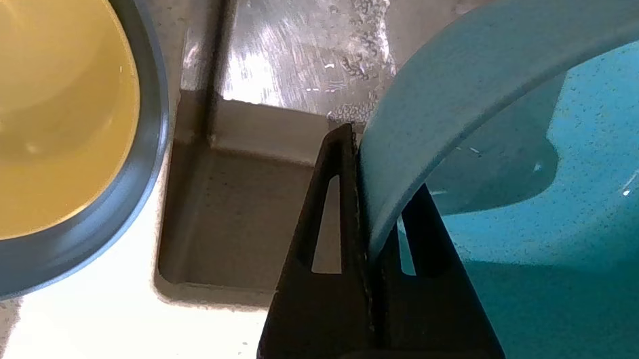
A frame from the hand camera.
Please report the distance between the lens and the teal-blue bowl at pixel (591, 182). I'd estimate 14.8 centimeters.
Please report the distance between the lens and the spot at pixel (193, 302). I'd estimate 25.4 centimeters.
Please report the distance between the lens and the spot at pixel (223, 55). I'd estimate 40.3 centimeters.
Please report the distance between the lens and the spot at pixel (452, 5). I'd estimate 42.3 centimeters.
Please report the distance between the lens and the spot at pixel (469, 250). I'd estimate 15.6 centimeters.
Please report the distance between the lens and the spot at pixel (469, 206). I'd estimate 15.4 centimeters.
